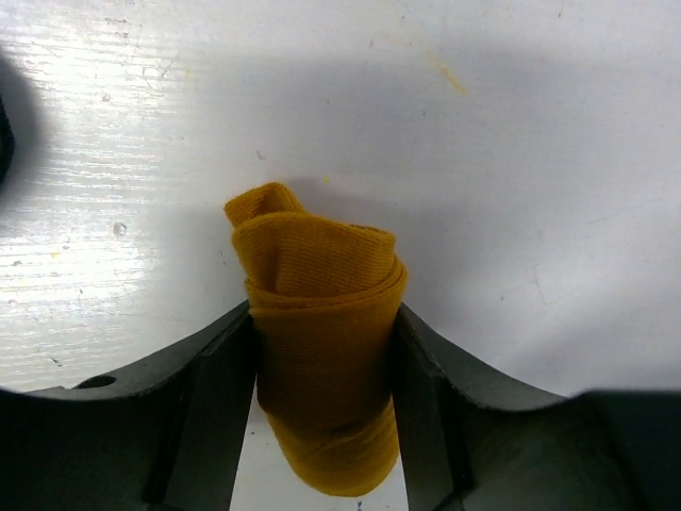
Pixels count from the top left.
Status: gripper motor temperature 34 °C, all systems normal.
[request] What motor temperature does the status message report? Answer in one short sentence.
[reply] The reported motor temperature is 34 °C.
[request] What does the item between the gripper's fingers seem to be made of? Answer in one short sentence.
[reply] It seems to be made of soft, finely ribbed knit fabric.
[request] 0.16 m — is pixel (310, 299) closer than that to the camera?
[reply] yep
[request] How far is pixel (542, 194) from where the picture was taken? Use metres.
[reply] around 0.163 m
[request] Estimate how far from the lens pixel (426, 201) is. Use metres.
[reply] around 0.152 m
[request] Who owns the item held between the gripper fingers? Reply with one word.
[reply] Unknown
[request] Can you tell if the mustard sock at (314, 256) is closer to the camera than pixel (593, 165)?
[reply] yep
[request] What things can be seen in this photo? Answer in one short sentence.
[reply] A rolled mustard-coloured cloth item, two dark gripper fingers, a scuffed white surface and part of a dark object at the left edge.
